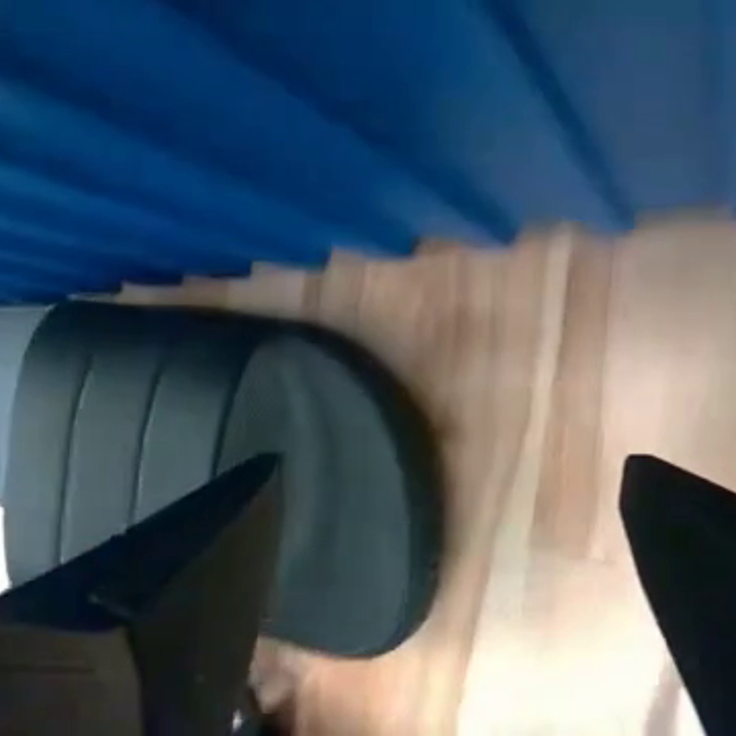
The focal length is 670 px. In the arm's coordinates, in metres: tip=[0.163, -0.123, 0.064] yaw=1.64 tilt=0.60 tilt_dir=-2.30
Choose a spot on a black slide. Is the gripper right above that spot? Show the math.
Black slide: at (84, 405)
Going straight down, the gripper lands at: (572, 461)
Error right in the picture ≈ -0.145 m
Error up in the picture ≈ 0.017 m
Picture right, in the arm's axes = (cos(yaw), sin(yaw)) = (cos(1.64), sin(1.64)) = (-0.069, 0.998)
Picture up, in the arm's axes = (-sin(yaw), cos(yaw)) = (-0.998, -0.069)
Move = error right × picture right + error up × picture up = -0.145 × (-0.069, 0.998) + 0.017 × (-0.998, -0.069) = (-0.007, -0.146) m
Goal = tip + move = (0.163, -0.123) + (-0.007, -0.146) = (0.156, -0.269) m
Length of the move = √((-0.007)² + (-0.146)²) = 0.146 m
Lined up (within 0.02 m)? 0.146 ≥ 0.02, so no
